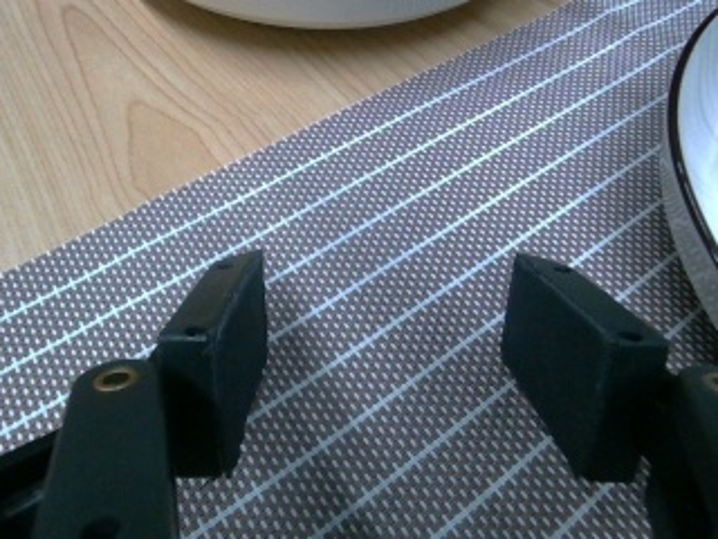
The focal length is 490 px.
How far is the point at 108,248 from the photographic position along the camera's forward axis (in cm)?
11.8

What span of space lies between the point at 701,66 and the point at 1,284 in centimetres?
17.6

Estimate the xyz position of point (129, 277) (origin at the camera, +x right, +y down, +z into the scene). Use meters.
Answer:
(-0.055, 0.002, 0.114)

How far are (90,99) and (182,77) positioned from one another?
1.12 inches

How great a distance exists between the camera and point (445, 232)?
12.5 cm

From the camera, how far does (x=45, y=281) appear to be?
0.369 ft

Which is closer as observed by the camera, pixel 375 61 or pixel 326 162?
pixel 326 162

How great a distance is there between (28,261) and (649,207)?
160 millimetres

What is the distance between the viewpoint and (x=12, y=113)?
0.459 ft

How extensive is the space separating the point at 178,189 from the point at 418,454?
89 mm

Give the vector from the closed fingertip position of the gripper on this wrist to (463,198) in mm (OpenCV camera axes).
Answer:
(24, -25, 19)

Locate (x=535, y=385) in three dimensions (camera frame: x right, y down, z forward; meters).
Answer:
(0.029, 0.019, 0.082)

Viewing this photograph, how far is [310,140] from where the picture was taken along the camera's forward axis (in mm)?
140

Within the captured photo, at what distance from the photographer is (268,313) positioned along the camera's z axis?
4.38 inches

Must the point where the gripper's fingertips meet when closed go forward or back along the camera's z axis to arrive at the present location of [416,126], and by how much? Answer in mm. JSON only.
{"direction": "forward", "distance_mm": 32}

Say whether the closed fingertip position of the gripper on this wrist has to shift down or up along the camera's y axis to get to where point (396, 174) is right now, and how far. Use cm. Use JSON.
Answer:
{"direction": "up", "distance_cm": 3.3}

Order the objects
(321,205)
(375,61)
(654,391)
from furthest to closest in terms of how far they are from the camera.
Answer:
(375,61) → (321,205) → (654,391)

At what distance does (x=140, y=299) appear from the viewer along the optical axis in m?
0.111

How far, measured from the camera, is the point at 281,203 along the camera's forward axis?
0.419 ft

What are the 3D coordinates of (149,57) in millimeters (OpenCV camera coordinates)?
(-68, -69, 155)

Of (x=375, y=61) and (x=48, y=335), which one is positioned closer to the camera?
(x=48, y=335)

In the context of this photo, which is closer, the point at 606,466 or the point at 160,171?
the point at 606,466

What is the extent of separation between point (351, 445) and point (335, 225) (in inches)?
2.13

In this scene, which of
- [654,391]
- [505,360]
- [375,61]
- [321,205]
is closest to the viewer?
[654,391]

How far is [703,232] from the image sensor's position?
0.289 feet

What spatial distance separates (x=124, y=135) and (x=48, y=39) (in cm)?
5.7

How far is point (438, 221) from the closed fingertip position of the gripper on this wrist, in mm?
29
